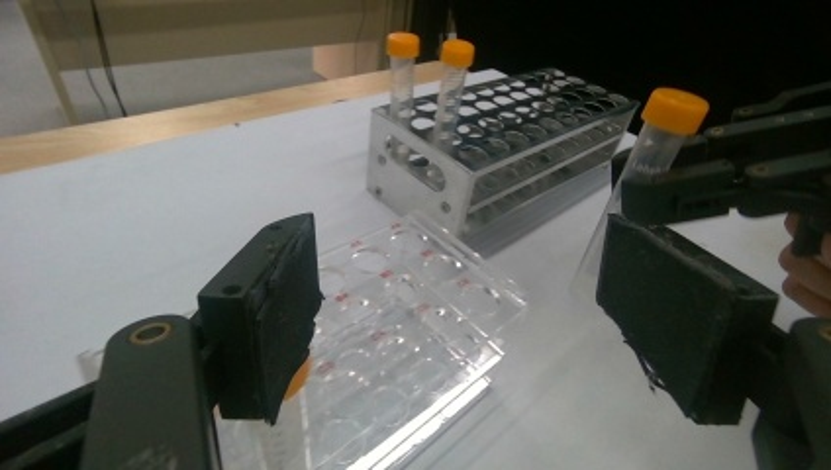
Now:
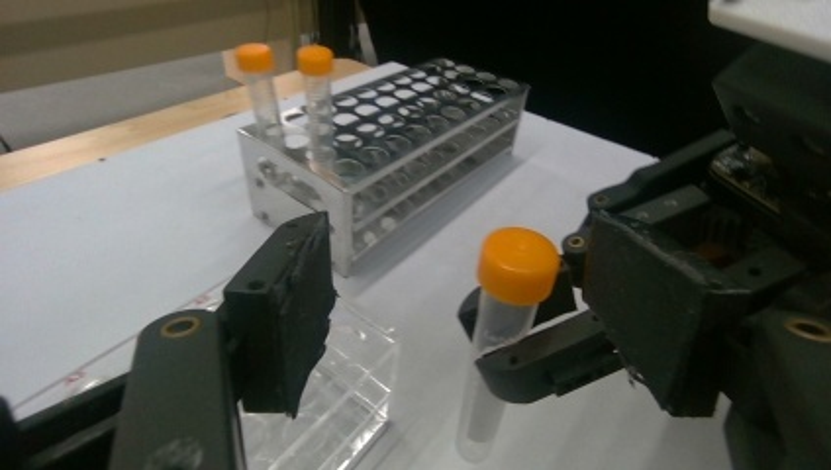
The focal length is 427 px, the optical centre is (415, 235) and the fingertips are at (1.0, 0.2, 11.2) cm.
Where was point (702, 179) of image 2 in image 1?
out of view
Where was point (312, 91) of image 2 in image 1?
[448, 80]
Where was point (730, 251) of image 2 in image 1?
out of view
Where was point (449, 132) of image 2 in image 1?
[564, 134]
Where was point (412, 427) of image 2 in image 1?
[512, 396]
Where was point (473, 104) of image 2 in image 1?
[584, 113]
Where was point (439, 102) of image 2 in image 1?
[553, 107]
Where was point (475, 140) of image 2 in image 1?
[580, 148]
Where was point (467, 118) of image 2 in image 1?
[579, 125]
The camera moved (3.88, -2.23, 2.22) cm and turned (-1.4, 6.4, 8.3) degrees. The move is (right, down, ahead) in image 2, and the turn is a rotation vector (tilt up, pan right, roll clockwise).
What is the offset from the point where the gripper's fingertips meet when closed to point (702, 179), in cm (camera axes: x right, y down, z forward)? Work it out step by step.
In image 1: out of view, so can't triangulate
Depth by eye ≈ 15.2 cm
Right of the camera = (x - centre x) × depth / focal length = (702 - 415) × 15.2 / 427 = 10.2 cm
Down from the camera = (y - centre y) × depth / focal length = (179 - 235) × 15.2 / 427 = -2.0 cm
Offset = (right, down, depth) - fingertips = (10.2, -2.0, 15.2) - (1.0, 0.2, 11.2) = (9.2, -2.2, 4.0) cm
Between the fingers? no
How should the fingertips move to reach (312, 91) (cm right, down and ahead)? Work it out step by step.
In image 1: (448, 80)
Lens distortion: small
Without the rotation = (448, 80) rotated by (1.4, -6.4, -8.3) degrees = (377, 68)
Shift in x = 377 - 312 = 65 px
Pixels from centre = 377 - 415 = -38 px
Depth = (focal length × move right - pixels from centre × move ahead) / shift = (427 × 3.88 - (-38) × 2.22) / 65 = (1656.76 - (-84.36)) / 65 = 1741.12 / 65 = 26.8 cm
Right of the camera = (x - centre x) × depth / focal length = (312 - 415) × 26.8 / 427 = -6.5 cm
Down from the camera = (y - centre y) × depth / focal length = (91 - 235) × 26.8 / 427 = -9.0 cm
Offset = (right, down, depth) - fingertips = (-6.5, -9.0, 26.8) - (1.0, 0.2, 11.2) = (-7.5, -9.2, 15.6) cm
Between the fingers? no
